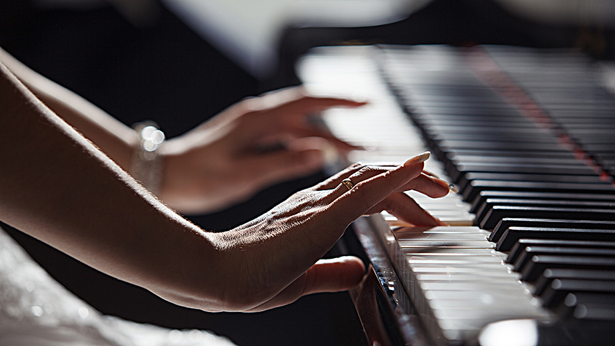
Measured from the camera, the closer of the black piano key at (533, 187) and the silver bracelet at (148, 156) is the black piano key.
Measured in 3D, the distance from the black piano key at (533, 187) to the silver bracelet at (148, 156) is 34.3 centimetres.
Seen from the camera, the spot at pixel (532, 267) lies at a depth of 38.4 centimetres.
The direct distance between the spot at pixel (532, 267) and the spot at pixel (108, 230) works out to 19.9 centimetres.
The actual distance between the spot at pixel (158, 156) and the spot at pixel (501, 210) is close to 34.9 centimetres.
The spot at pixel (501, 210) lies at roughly 44.4 centimetres from the camera.
